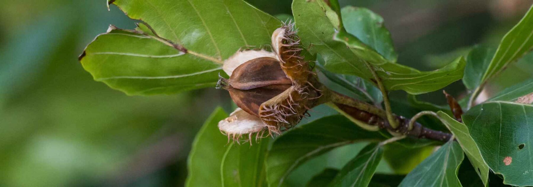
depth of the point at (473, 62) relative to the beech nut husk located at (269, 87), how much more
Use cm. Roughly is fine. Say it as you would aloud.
Five centimetres

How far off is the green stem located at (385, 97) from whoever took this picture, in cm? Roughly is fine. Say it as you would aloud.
Thirteen centimetres

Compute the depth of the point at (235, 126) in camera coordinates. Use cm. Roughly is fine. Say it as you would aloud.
Twelve centimetres

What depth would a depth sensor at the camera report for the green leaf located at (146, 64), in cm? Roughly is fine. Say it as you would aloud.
Fourteen centimetres

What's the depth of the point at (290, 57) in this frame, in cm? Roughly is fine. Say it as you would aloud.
Twelve centimetres

